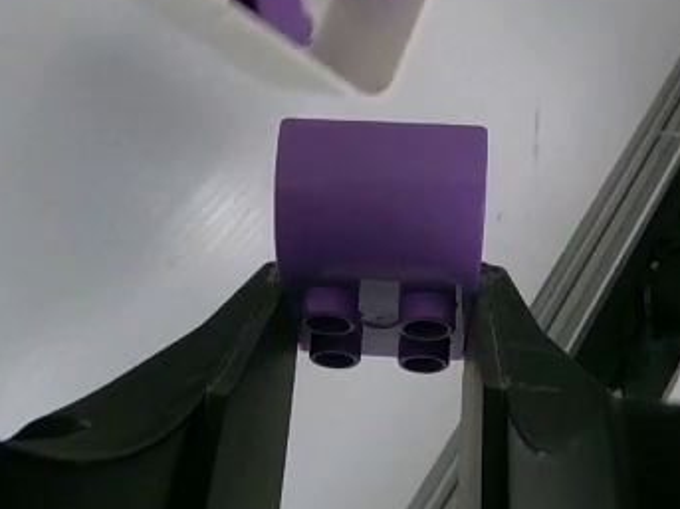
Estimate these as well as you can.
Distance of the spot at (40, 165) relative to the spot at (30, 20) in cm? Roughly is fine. About 5 centimetres
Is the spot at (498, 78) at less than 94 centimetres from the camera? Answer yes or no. Yes
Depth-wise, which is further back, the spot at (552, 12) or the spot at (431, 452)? The spot at (552, 12)
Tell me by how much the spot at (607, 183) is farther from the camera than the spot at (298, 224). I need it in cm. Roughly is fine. About 37 centimetres
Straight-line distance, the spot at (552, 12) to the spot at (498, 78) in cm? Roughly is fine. About 6 centimetres
